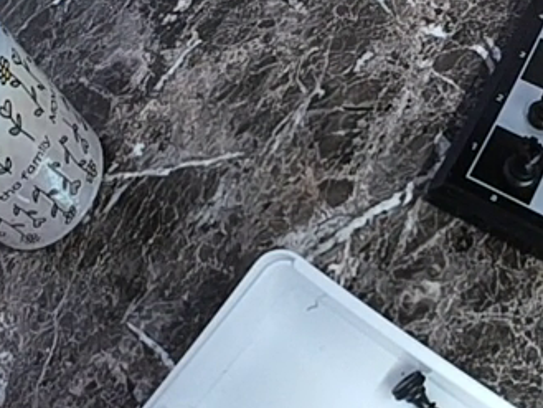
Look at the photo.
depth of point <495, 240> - 0.25m.
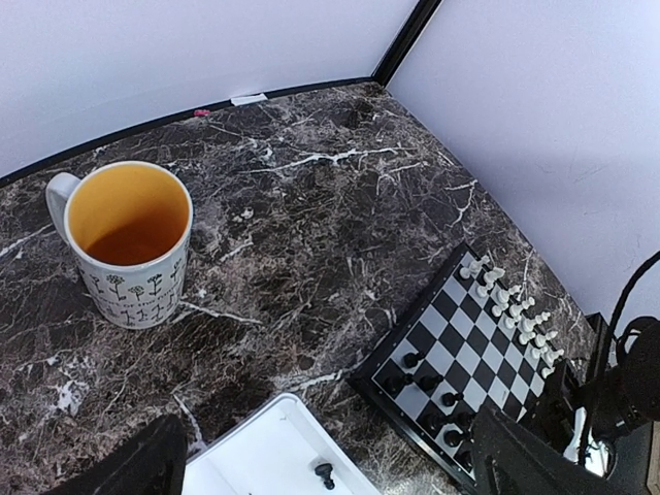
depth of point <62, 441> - 0.20m.
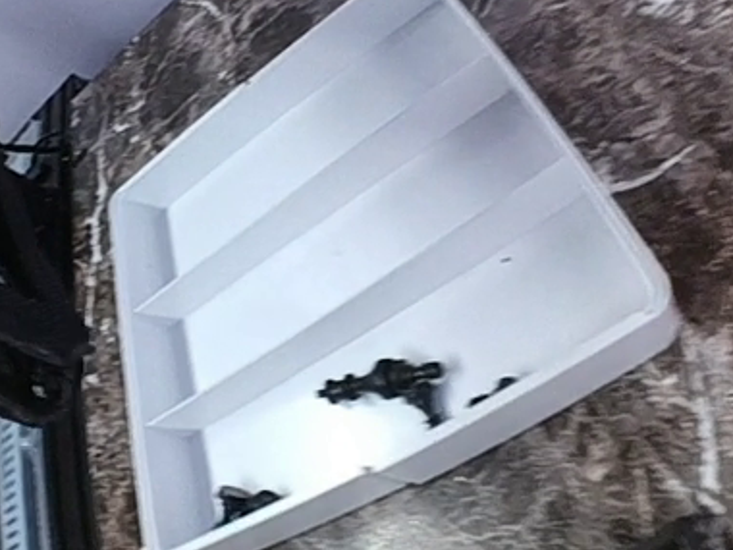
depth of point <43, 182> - 0.60m.
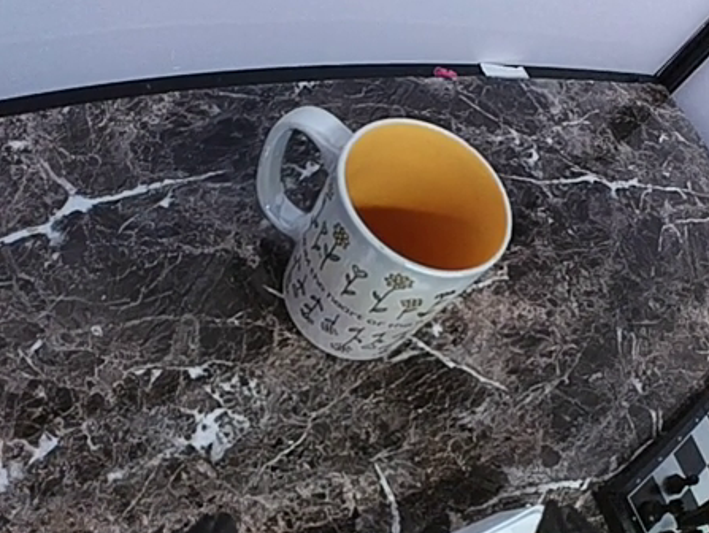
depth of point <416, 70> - 0.49m.
